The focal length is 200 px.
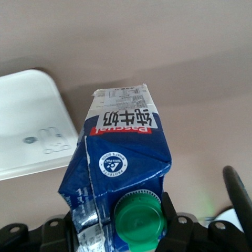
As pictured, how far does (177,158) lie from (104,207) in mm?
385

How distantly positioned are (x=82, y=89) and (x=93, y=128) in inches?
9.98

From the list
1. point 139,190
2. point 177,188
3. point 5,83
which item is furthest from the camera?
point 177,188

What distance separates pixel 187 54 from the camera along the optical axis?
0.36 m

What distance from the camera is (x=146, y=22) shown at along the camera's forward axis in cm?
33.3

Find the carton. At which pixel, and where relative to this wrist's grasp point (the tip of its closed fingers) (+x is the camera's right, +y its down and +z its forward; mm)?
[121, 157], offset (-2, -40, -31)

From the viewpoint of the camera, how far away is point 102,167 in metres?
0.13

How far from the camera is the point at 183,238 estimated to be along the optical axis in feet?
0.30

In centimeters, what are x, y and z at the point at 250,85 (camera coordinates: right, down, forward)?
(24.9, -8.0, 38.8)

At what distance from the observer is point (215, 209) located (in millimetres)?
595

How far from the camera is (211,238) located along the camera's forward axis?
0.10m

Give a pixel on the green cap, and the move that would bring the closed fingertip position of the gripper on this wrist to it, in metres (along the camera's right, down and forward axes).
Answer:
(137, 219), offset (0.008, -0.002, -0.037)

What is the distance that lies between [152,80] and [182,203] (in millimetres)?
382

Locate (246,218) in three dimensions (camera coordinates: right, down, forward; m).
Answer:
(0.059, 0.045, 0.094)

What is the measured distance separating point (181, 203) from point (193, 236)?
521 mm

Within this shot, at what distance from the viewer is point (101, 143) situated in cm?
13.8

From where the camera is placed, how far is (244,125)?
0.44 meters

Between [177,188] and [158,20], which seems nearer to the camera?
[158,20]

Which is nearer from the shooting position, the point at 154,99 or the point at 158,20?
the point at 158,20
